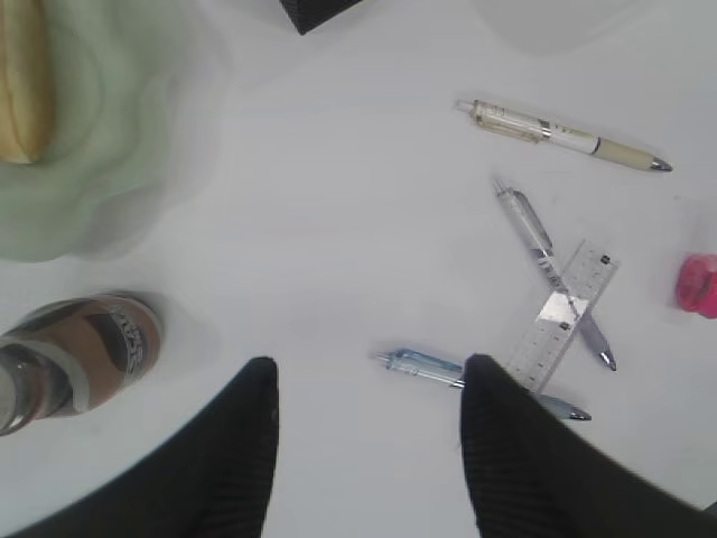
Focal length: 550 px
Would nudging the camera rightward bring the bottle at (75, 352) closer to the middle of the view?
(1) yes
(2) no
(2)

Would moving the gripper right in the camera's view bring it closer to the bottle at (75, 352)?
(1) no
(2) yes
(1)

